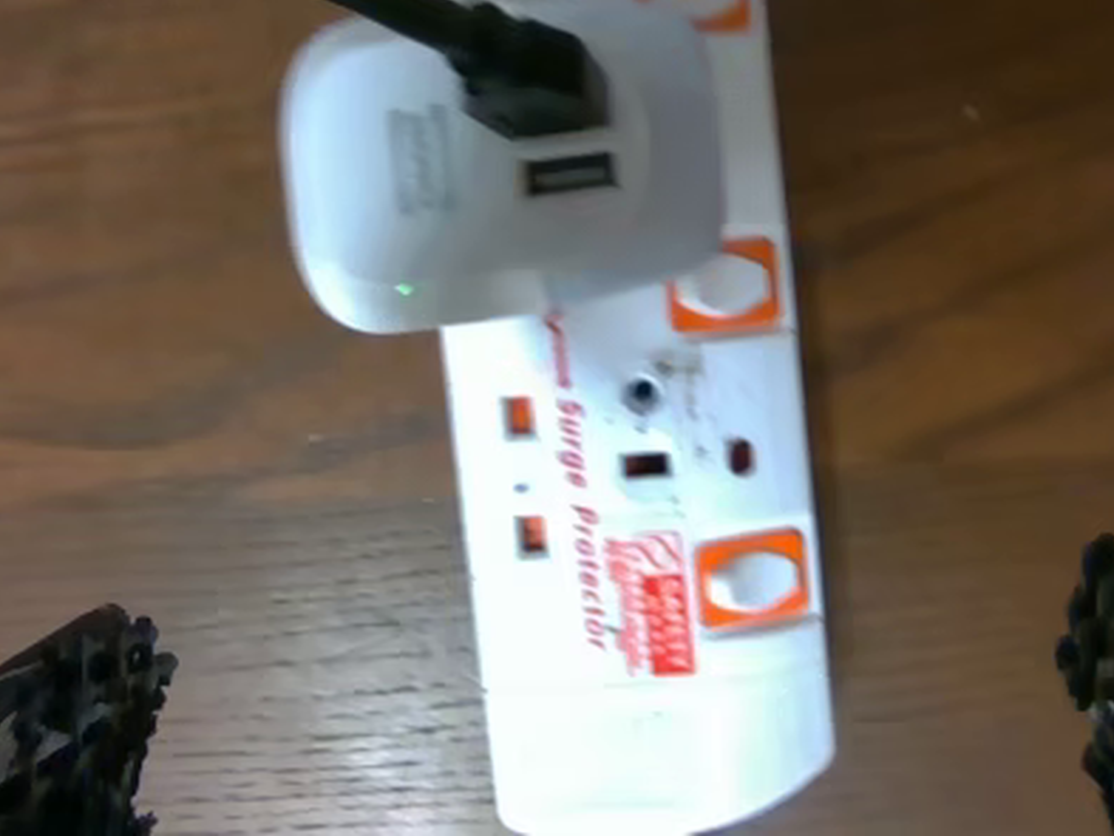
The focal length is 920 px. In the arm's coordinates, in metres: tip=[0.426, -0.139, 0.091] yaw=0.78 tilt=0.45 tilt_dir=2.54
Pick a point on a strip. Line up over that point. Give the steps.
Strip: at (639, 670)
Going straight down, the gripper lands at: (611, 519)
Offset right in the picture: about 0.005 m
Offset up in the picture: about -0.028 m
Picture right, in the arm's axes = (cos(yaw), sin(yaw)) = (cos(0.78), sin(0.78)) = (0.711, 0.703)
Picture up, in the arm's axes = (-sin(yaw), cos(yaw)) = (-0.703, 0.711)
Move = offset right * picture right + offset up * picture up = 0.005 * (0.711, 0.703) + (-0.028) * (-0.703, 0.711) = (0.023, -0.016) m
Target = tip + move = (0.426, -0.139) + (0.023, -0.016) = (0.449, -0.155) m
Length of the move = sqrt(0.023^2 + (-0.016)^2) = 0.028 m
Lined up to begin with (within 0.02 m)? 0.028 >= 0.02, so no
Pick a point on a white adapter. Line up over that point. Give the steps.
White adapter: at (500, 168)
Going straight down, the gripper lands at: (611, 519)
Offset right in the picture: about -0.014 m
Offset up in the picture: about 0.058 m
Picture right, in the arm's axes = (cos(yaw), sin(yaw)) = (cos(0.78), sin(0.78)) = (0.711, 0.703)
Picture up, in the arm's axes = (-sin(yaw), cos(yaw)) = (-0.703, 0.711)
Move = offset right * picture right + offset up * picture up = -0.014 * (0.711, 0.703) + 0.058 * (-0.703, 0.711) = (-0.051, 0.031) m
Target = tip + move = (0.426, -0.139) + (-0.051, 0.031) = (0.375, -0.108) m
Length of the move = sqrt((-0.051)^2 + 0.031^2) = 0.060 m
Lined up to begin with (within 0.02 m)? 0.060 >= 0.02, so no
